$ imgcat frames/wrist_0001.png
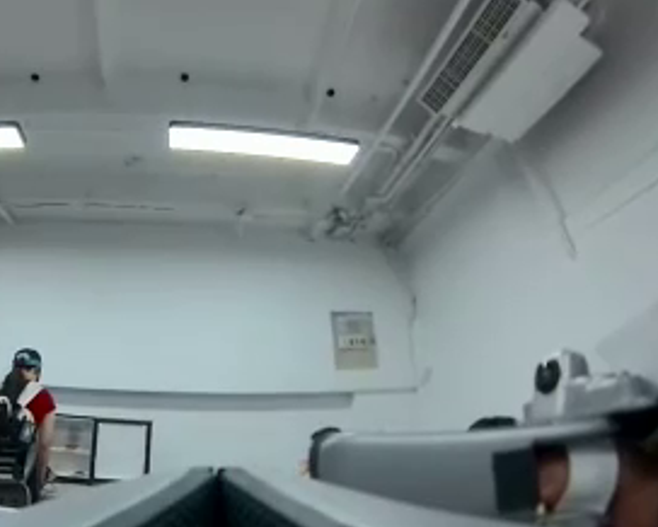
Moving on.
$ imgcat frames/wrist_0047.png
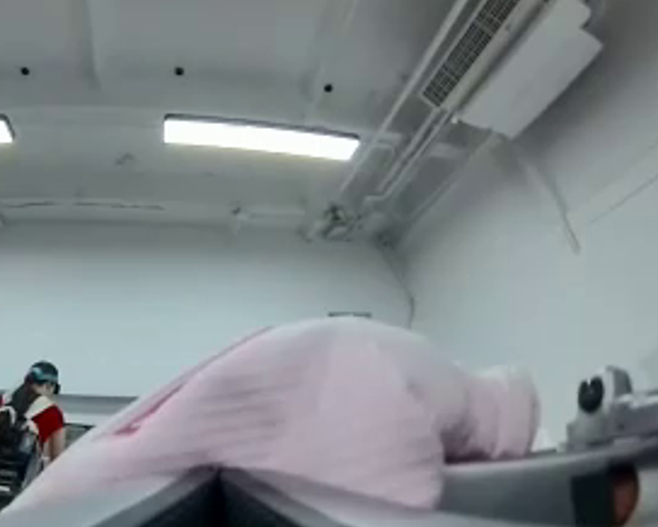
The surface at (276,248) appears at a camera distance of 3.40 meters.
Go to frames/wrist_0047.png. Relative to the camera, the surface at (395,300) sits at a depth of 3.67 meters.
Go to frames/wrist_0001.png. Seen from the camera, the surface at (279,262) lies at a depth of 3.41 meters.
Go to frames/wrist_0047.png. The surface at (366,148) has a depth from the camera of 2.53 meters.
